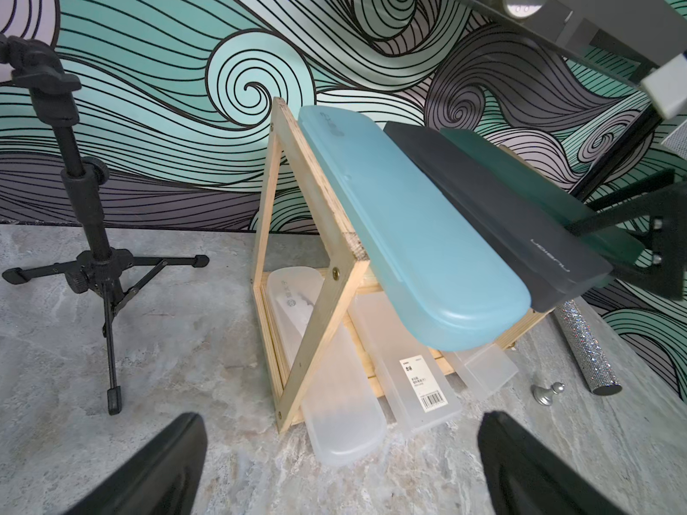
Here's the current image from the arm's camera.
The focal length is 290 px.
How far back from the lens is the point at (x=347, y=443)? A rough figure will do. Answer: Around 26 centimeters
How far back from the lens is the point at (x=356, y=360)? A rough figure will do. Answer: Around 32 centimeters
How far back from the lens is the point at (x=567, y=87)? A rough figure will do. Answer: Around 51 centimeters
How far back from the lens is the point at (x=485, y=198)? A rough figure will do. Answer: Around 24 centimeters
